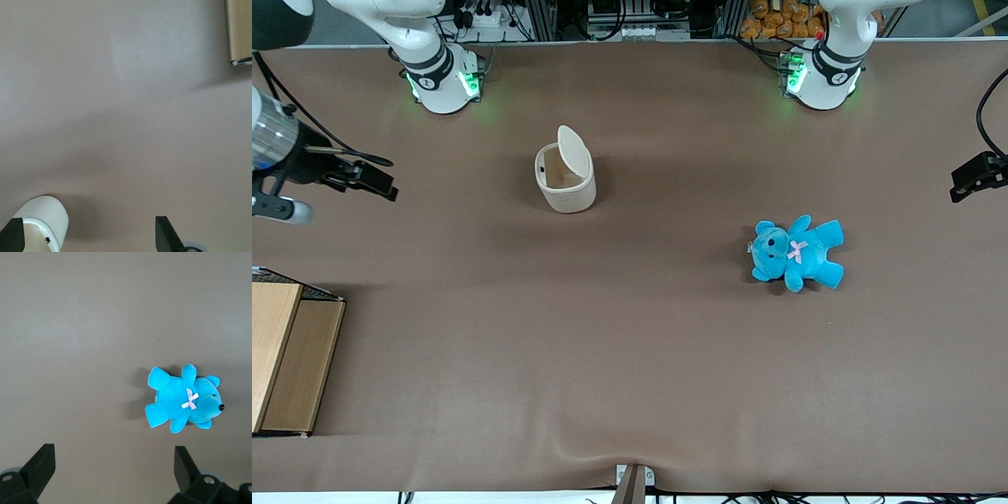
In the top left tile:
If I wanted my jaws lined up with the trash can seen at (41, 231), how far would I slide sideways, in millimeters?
Maybe 133mm to the left.

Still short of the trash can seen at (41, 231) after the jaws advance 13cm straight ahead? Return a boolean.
true

